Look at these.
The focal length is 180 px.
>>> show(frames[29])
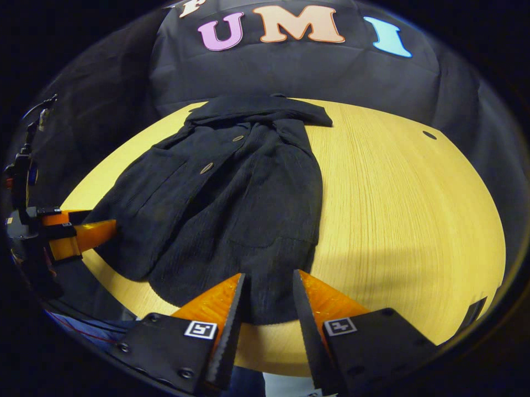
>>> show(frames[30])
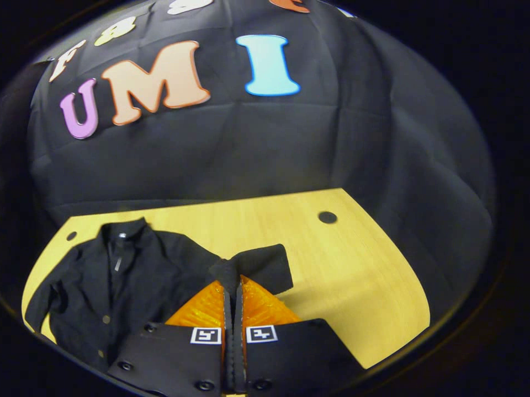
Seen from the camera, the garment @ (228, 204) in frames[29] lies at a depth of 0.191 m.
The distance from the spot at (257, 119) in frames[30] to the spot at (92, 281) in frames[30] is 0.627 m.
